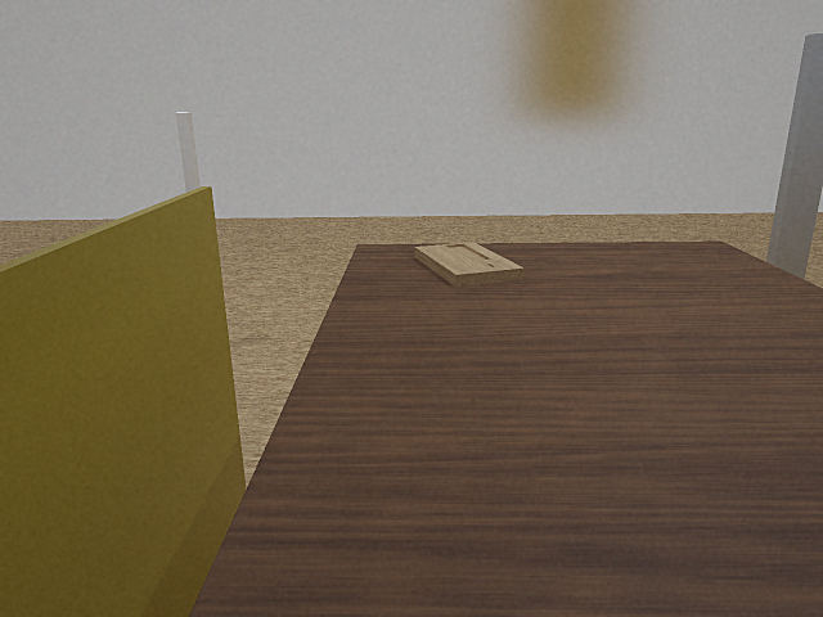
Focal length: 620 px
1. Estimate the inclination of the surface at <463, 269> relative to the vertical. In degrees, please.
88 deg
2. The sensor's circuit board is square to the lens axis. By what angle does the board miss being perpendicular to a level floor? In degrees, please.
19 deg
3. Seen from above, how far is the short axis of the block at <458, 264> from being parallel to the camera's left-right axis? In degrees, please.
18 deg
